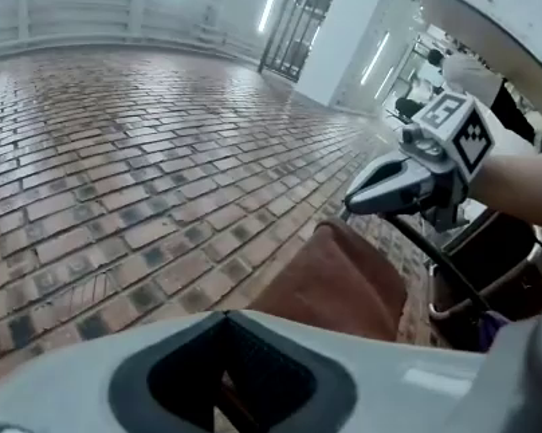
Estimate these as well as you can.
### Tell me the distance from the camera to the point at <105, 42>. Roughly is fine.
roughly 6 feet

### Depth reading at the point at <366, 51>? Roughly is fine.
roughly 9 feet

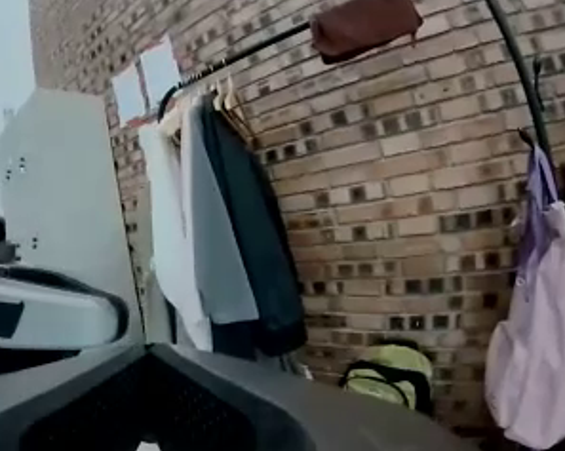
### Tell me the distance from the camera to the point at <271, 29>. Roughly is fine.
roughly 3 feet

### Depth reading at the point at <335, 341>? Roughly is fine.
roughly 4 feet

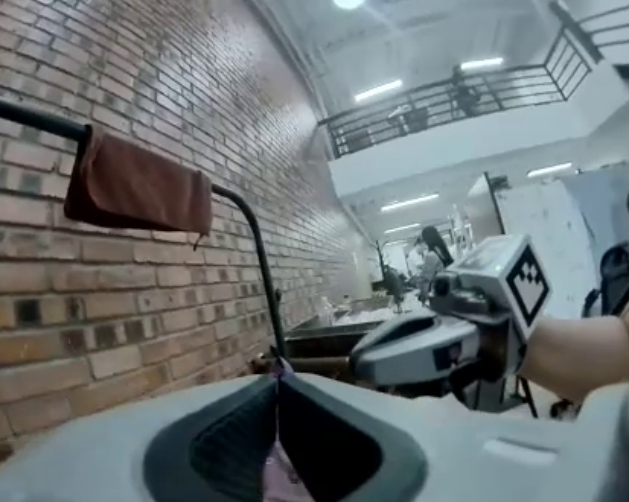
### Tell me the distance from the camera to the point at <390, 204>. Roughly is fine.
roughly 16 feet

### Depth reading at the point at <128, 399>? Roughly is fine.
roughly 1 foot

